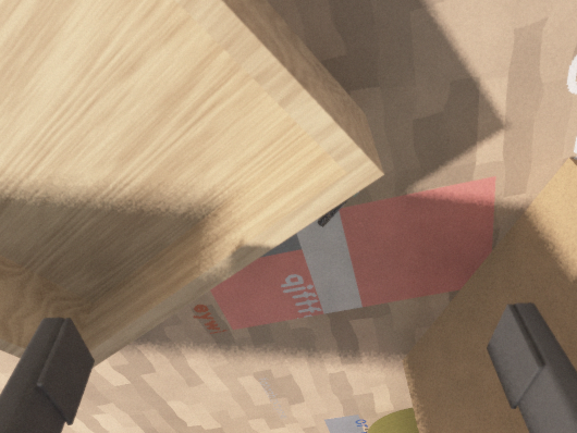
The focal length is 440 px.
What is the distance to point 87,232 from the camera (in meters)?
0.151

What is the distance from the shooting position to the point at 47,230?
0.150 metres

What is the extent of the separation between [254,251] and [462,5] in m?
0.082

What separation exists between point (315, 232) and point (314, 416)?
13.9 centimetres

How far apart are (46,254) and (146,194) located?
1.89 inches

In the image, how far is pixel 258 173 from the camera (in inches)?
5.35

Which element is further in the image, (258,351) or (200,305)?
(258,351)

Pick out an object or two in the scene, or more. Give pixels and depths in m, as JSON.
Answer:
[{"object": "tray", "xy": [126, 136], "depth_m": 0.127}, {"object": "bolt", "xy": [332, 213], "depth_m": 0.146}]

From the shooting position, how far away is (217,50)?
111 mm

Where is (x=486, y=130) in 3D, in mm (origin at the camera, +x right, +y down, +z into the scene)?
(59, -26, 131)

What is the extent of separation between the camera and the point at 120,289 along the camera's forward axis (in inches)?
6.42

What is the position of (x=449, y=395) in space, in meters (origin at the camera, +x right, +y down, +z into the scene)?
(0.062, 0.069, 0.172)

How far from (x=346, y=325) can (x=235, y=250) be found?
0.304 ft

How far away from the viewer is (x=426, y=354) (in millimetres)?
192

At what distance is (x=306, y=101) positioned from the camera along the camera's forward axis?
0.298ft

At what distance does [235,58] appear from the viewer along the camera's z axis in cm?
8.5
